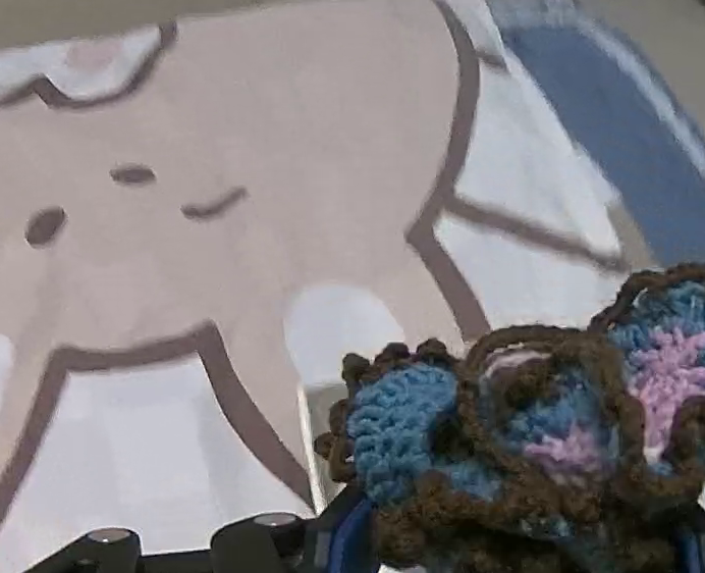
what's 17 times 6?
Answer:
17 times 6 is 102.
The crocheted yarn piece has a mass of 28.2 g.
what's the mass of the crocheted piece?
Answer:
28.2 g
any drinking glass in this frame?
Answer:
No, none visible.
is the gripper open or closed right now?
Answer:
Can't tell for sure, since the crocheted item covers much of the gripper area.
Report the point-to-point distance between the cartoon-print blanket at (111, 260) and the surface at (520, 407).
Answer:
26.7 cm
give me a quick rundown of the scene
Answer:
A flat, pale fabric-like surface with a pink cartoon character outlined in brown fills most of the view. A crocheted piece in blue, pink and brown yarn is at the lower right, near dark gripper parts along the bottom edge. There's a blue area at the upper right.
